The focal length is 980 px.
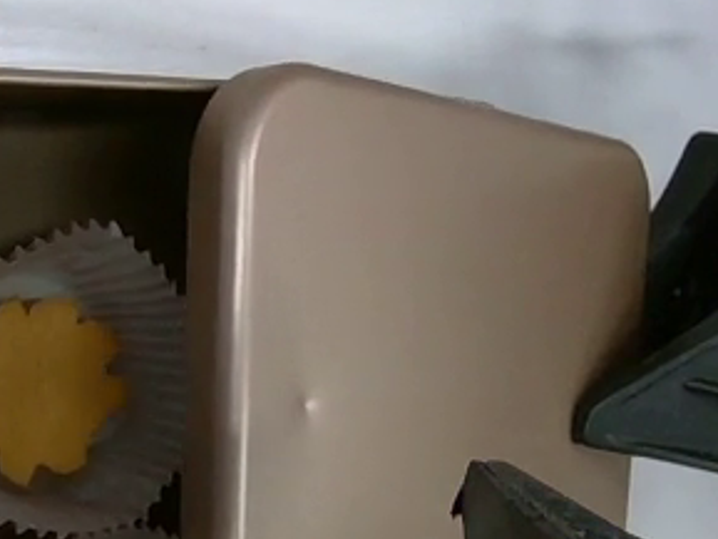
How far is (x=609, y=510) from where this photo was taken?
30.7cm

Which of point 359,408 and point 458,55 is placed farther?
point 458,55

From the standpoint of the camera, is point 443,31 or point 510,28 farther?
point 510,28

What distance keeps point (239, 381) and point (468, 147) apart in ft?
0.30

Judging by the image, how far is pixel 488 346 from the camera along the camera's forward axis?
25.0cm

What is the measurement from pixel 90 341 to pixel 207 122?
65mm

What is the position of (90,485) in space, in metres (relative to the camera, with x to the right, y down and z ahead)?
(-0.063, 0.050, 0.219)

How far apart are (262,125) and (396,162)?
1.72 inches

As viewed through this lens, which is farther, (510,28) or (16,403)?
(510,28)

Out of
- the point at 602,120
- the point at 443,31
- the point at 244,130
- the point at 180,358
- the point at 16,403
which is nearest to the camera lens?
the point at 244,130

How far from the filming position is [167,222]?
0.25 meters

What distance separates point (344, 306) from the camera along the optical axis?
204mm

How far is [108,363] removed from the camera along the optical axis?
22.3 centimetres

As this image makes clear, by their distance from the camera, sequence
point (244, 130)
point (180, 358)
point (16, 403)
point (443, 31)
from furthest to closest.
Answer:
point (443, 31) > point (180, 358) > point (16, 403) > point (244, 130)

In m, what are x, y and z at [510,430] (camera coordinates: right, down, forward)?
(0.039, 0.043, 0.260)

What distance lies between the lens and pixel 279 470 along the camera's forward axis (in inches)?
7.40

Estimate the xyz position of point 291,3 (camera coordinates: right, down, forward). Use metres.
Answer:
(-0.020, -0.078, 0.294)

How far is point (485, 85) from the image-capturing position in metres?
0.37

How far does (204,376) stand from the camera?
0.18 m

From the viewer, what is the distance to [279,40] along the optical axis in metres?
0.29

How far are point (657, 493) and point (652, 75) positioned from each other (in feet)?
0.67

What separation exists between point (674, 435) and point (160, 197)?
166 mm

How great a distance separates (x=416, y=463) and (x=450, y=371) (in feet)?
0.08
